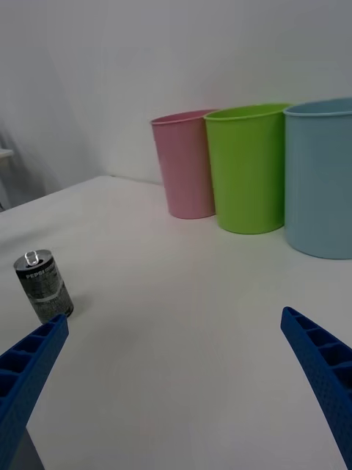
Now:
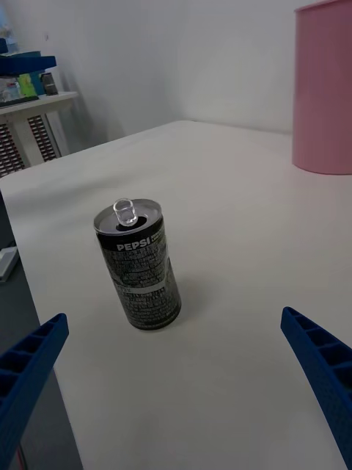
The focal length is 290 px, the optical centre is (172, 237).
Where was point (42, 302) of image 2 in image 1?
out of view
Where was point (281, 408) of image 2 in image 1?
[113, 347]
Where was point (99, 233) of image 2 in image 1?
[16, 270]
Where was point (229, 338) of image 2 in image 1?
[97, 321]
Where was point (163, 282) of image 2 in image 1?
[56, 294]
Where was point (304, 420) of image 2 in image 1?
[121, 350]
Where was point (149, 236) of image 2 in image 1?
[44, 269]
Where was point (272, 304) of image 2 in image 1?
[124, 302]
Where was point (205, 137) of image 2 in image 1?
[118, 192]
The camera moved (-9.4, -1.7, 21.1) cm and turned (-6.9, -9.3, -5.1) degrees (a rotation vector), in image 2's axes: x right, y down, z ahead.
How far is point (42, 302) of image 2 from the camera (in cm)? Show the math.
Same point in image 1: out of view, so can't triangulate
Depth ~ 30.5 cm
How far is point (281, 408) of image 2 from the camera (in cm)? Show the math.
Same point in image 1: (113, 347)
Lens distortion: small
Corrected for the turn = (113, 347) rotated by (6.9, 9.3, 5.1) degrees = (155, 303)
Disparity in x = 155 - 281 = -126 px
Pixels from centre = 155 - 172 = -17 px
Depth = (focal length * move right - pixels from centre * move ahead) / disparity = (290 * (-9.4) - (-17) * 21.1) / (-126) = (-2726 - (-358.7)) / (-126) = -2367.3 / (-126) = 18.8 cm
